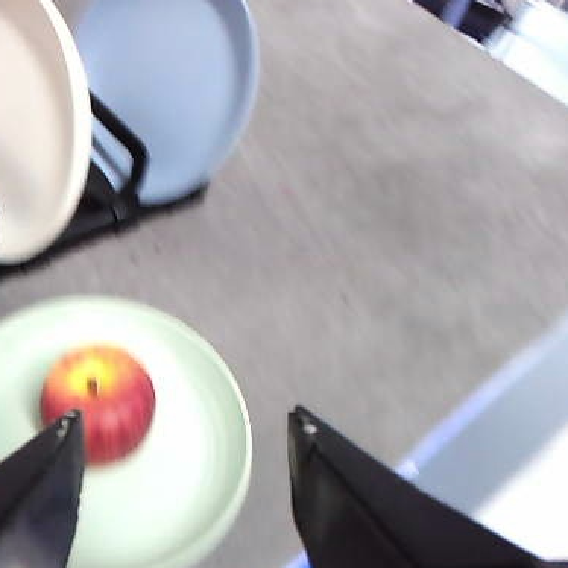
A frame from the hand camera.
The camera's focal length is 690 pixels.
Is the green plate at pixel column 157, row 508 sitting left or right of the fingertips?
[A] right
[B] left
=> B
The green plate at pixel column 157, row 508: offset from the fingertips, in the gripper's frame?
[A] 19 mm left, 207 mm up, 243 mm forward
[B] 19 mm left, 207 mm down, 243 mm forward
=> B
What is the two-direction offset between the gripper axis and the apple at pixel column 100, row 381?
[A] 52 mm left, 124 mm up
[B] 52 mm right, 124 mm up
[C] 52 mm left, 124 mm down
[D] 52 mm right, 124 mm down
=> C
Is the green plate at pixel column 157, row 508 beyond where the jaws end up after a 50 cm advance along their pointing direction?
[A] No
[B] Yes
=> A
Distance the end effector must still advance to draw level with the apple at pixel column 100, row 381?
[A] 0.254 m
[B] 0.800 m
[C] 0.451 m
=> A
